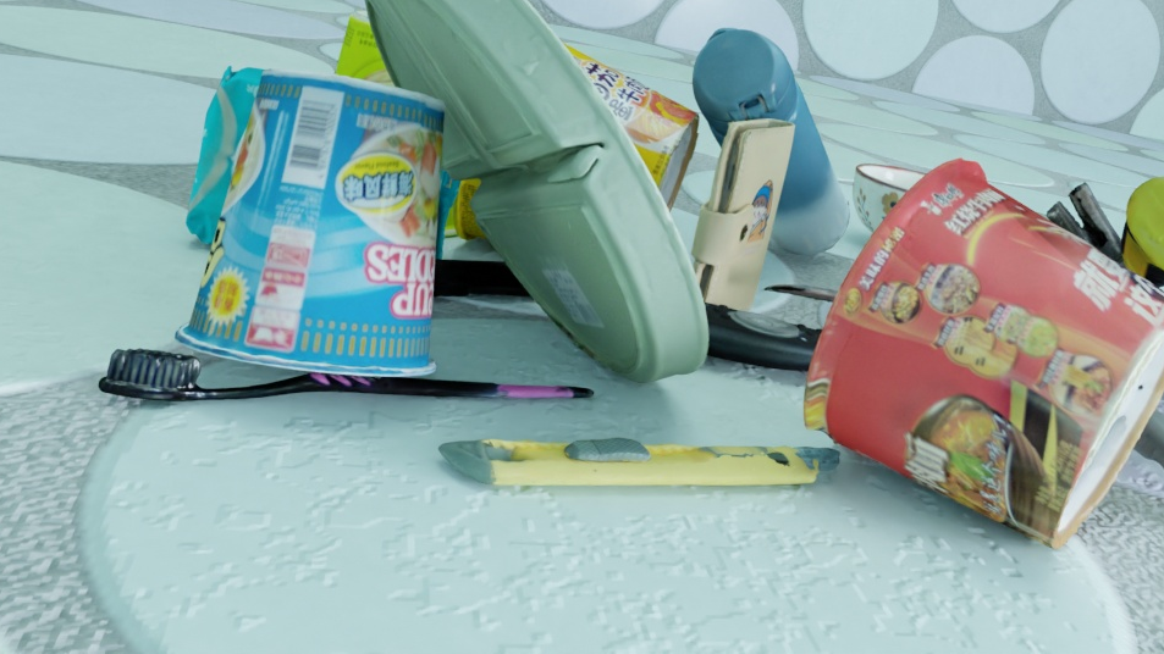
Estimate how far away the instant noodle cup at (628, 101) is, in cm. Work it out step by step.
Edge pixels: (460, 181), (682, 180)
Real span across the view ≈ 13.5 cm
Span in the image = √((682 - 460)² + (181 - 180)²) = 222 px
Focal length ≈ 1120 px
Distance from the camera = focal length × real span / span in the image = 1120 × 13.5 / 222 = 68.1 cm
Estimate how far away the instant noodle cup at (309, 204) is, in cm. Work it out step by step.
Edge pixels: (309, 76), (311, 371)
Real span across the view ≈ 11.7 cm
Span in the image = √((311 - 309)² + (371 - 76)²) = 295 px
Distance from the camera = focal length × real span / span in the image = 1120 × 11.7 / 295 = 44.4 cm
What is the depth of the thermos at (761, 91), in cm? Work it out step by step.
Edge pixels: (717, 30), (826, 250)
Real span across the view ≈ 16.4 cm
Span in the image = √((826 - 717)² + (250 - 30)²) = 246 px
Distance from the camera = focal length × real span / span in the image = 1120 × 16.4 / 246 = 74.7 cm
